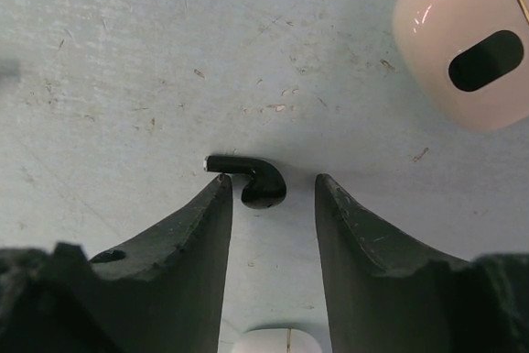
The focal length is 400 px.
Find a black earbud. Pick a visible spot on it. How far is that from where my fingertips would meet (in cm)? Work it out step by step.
Where the fingertips would meet: pixel (271, 181), depth ≈ 14.9 cm
Black earbud: pixel (263, 194), depth ≈ 14.9 cm
Ahead = object depth − fingertip depth = 14.9 − 14.9 = 0.0 cm
Right of the fingertips ≈ -0.3 cm
Down from the fingertips ≈ 0.5 cm
Total distance = √(ahead² + right² + down²) = √(0.0² + (-0.3)² + 0.5²) = 0.6 cm
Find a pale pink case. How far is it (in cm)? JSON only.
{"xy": [491, 29], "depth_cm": 10.0}
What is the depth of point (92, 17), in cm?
12.6
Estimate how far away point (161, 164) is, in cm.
15.0
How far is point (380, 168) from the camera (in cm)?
14.7
